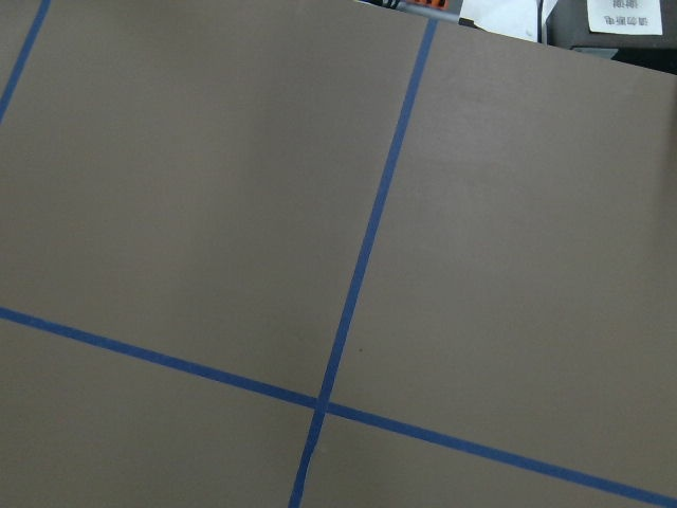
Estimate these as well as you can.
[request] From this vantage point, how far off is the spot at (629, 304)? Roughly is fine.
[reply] Close to 450 millimetres.
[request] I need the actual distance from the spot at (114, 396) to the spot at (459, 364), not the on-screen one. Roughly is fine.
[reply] The distance is about 317 millimetres.
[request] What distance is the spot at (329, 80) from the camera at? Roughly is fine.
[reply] 493 millimetres or so.
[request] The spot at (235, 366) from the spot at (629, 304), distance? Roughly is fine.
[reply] 367 millimetres
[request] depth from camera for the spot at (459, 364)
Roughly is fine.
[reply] 445 millimetres, roughly.
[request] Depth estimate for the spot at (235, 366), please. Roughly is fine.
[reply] Approximately 450 millimetres.
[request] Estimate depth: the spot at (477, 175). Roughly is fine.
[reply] Looks like 473 millimetres.
